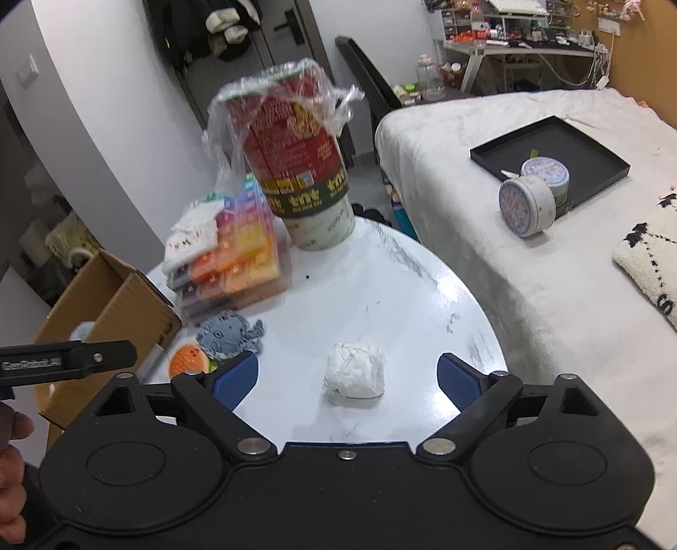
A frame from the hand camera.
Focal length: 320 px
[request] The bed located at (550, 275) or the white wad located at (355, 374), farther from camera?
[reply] The bed
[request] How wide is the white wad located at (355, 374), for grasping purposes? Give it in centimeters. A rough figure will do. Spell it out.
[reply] Five centimetres
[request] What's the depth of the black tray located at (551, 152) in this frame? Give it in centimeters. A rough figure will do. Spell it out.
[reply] Seventy-eight centimetres
